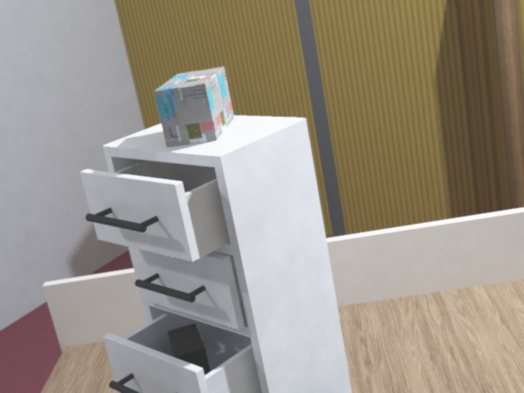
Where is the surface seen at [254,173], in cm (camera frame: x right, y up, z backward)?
(-1.0, 2.9, -100.3)

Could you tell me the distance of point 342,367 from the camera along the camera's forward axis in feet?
3.874

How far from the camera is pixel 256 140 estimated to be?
3.283 feet

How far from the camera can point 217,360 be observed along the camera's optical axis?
1.217 meters

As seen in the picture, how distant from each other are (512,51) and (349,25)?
1091 mm

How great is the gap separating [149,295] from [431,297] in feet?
2.174

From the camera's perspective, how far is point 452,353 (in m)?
1.373

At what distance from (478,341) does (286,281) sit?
502 millimetres

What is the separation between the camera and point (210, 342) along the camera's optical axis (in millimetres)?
1260

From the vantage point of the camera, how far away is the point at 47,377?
10.816ft

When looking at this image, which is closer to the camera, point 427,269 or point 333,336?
point 333,336

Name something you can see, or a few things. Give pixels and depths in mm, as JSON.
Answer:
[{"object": "box", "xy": [195, 106], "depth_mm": 1027}]

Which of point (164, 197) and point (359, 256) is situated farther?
point (359, 256)

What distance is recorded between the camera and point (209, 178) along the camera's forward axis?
1166 mm

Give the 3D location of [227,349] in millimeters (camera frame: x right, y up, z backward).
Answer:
(-56, -244, -1234)

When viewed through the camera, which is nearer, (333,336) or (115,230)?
(115,230)

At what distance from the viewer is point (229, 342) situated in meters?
1.222

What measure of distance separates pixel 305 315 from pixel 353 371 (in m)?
0.321
